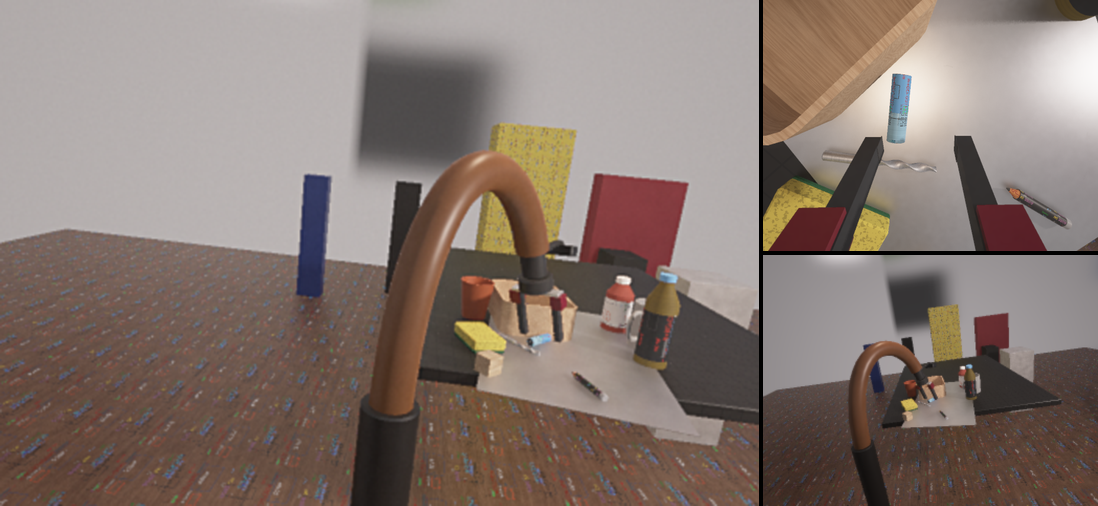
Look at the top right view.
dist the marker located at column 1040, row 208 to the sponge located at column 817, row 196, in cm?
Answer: 24.0
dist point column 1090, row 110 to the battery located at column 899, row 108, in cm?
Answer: 22.3
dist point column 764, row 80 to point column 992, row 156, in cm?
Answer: 23.7
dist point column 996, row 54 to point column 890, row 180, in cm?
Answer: 17.4
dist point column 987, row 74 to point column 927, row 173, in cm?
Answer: 12.5
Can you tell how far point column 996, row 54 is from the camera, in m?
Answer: 0.197
